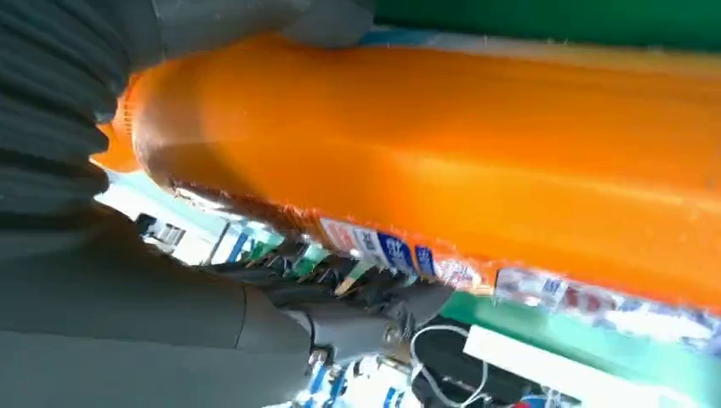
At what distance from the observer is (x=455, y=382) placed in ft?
2.08

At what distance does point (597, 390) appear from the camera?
0.54 m

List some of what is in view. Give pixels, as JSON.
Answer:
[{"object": "orange bottle", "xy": [475, 161]}]

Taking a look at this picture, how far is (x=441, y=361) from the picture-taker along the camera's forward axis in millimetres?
643
